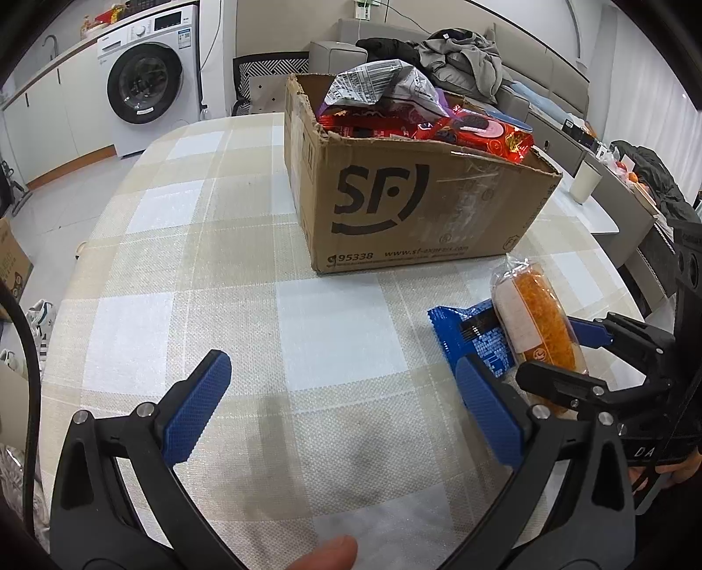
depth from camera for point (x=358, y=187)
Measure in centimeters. Roughly 16.0cm.
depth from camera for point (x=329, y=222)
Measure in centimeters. Roughly 18.1cm.
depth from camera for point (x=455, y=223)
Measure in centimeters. Roughly 21.1cm.
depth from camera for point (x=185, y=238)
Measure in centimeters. Roughly 24.6cm.
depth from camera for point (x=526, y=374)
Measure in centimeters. Roughly 13.3cm.
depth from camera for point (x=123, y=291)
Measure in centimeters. Roughly 19.6cm.
